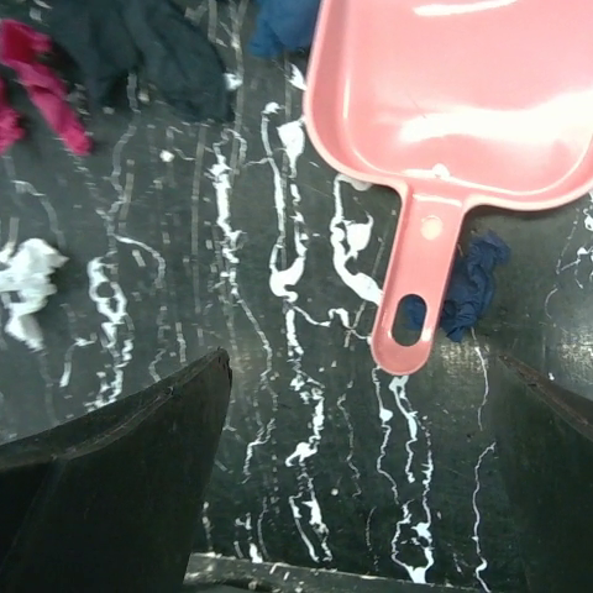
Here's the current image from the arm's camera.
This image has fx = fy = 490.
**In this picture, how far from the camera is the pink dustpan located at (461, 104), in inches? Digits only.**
8.9

